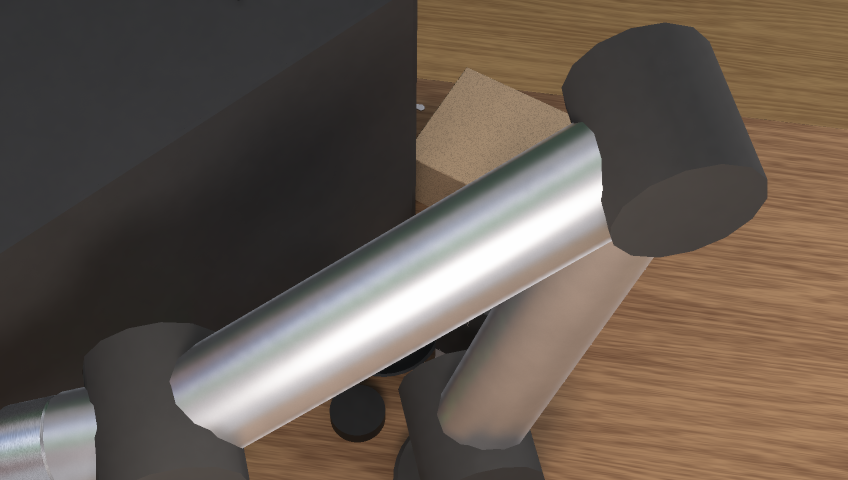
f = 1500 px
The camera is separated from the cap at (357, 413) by 136 centimetres.
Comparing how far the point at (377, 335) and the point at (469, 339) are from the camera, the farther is the point at (469, 339).
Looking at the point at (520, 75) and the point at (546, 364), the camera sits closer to the point at (546, 364).
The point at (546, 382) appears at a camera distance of 109 centimetres.
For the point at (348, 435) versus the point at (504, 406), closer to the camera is the point at (504, 406).
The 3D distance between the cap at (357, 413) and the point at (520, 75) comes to 120 centimetres.
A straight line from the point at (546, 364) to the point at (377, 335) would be 18 centimetres long.
